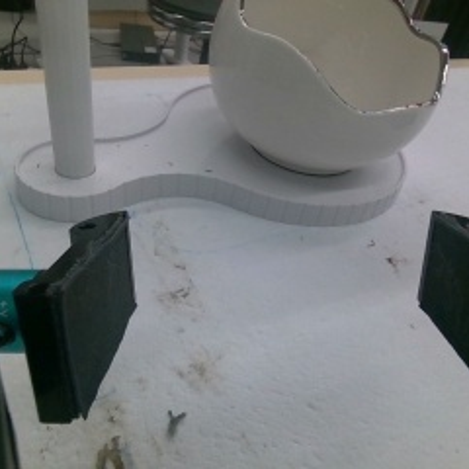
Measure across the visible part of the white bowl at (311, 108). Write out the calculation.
Actual span ≈ 12.9 cm
Edge pixels: (213, 86), (440, 86)
Apparent span = 440 - 213 = 227 px
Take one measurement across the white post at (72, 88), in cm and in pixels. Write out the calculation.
Actual span ≈ 1.9 cm
Edge pixels: (48, 90), (90, 87)
Apparent span = √((90 - 48)² + (90 - 87)²) = 42 px
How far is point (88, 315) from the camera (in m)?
0.078
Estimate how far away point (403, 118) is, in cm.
21.5
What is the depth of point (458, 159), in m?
0.346
